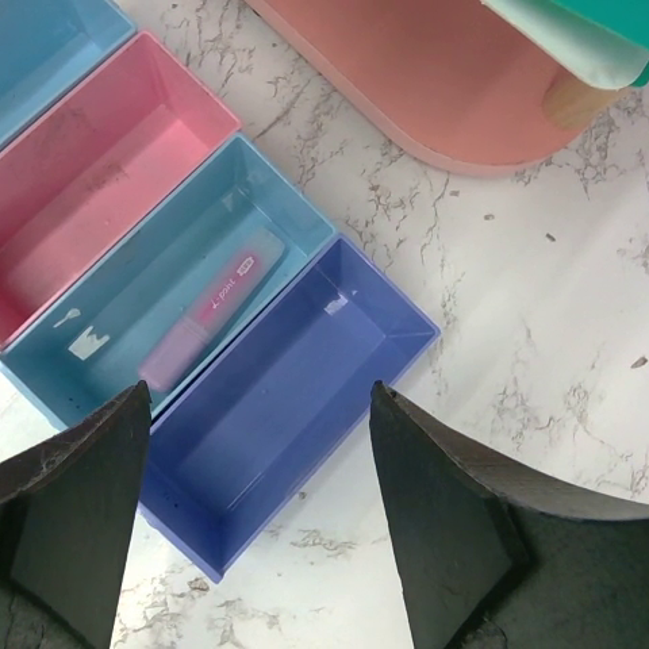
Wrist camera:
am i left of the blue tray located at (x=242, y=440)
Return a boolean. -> false
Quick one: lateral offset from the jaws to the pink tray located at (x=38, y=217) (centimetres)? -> Maybe 13.7 centimetres to the left.
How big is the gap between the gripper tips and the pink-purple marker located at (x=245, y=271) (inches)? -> Around 7.0 inches to the pink-purple marker located at (x=245, y=271).
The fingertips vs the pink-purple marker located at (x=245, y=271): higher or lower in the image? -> The fingertips are lower in the image.
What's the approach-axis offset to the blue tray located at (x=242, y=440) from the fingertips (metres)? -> About 0.076 metres along the axis.
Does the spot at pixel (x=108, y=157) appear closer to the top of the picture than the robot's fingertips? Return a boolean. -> True.
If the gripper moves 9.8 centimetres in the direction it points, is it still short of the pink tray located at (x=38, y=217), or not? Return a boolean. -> true
